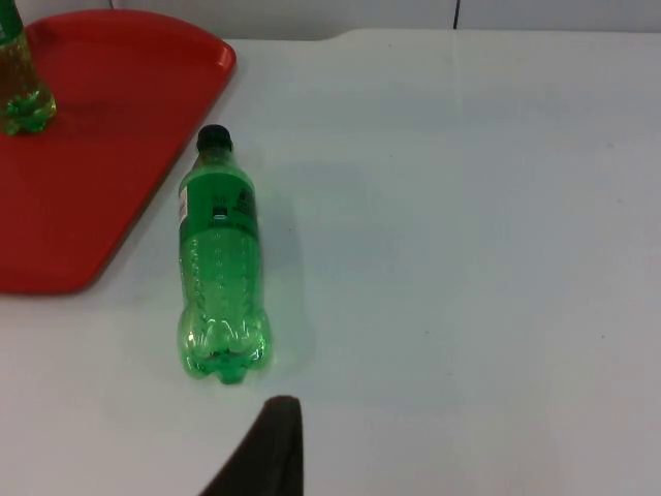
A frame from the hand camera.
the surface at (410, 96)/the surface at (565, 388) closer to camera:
the surface at (565, 388)
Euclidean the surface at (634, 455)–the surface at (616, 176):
10.4 in
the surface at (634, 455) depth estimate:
15.7 in
